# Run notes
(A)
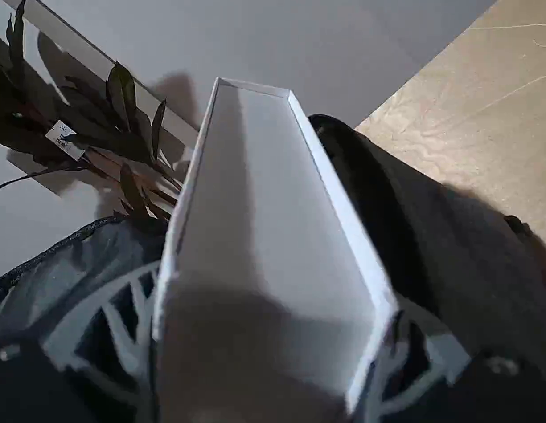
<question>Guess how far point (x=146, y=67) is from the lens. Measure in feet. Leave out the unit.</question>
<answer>5.1</answer>
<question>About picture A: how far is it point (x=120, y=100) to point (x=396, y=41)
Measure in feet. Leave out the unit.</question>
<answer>3.4</answer>
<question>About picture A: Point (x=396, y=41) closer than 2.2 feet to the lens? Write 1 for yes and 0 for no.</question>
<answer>0</answer>
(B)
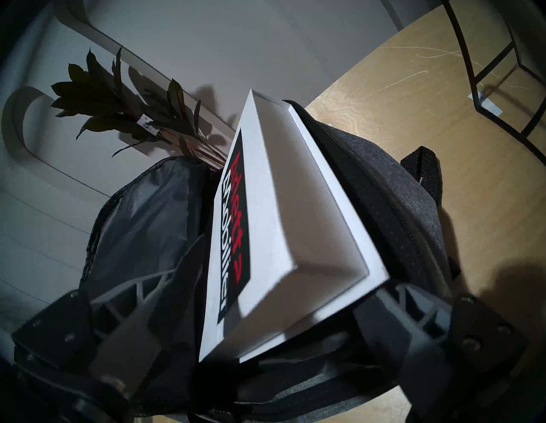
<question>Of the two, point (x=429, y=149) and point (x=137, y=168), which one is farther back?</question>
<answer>point (x=137, y=168)</answer>
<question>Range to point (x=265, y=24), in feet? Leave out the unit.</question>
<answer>3.7</answer>
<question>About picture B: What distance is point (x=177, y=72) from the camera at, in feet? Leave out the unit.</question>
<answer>4.1</answer>
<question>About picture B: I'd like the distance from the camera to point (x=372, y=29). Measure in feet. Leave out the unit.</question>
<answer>3.4</answer>
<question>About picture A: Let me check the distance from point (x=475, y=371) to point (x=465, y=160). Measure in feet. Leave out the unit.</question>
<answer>0.9</answer>
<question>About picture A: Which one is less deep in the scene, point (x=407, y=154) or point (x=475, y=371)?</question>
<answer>point (x=475, y=371)</answer>
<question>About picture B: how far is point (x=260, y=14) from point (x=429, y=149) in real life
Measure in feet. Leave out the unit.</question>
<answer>4.8</answer>
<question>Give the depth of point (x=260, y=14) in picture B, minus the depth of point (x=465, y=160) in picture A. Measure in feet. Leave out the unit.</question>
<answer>2.5</answer>
